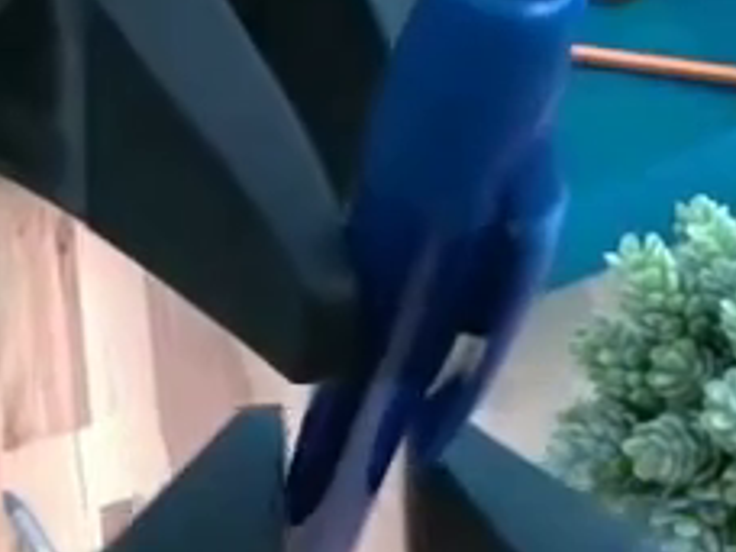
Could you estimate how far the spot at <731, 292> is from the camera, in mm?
290
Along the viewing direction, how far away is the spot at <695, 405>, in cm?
28.5
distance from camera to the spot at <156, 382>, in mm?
470
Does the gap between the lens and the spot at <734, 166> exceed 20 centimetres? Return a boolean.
true
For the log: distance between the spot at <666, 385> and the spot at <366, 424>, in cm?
20.7
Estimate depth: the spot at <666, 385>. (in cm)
28.8
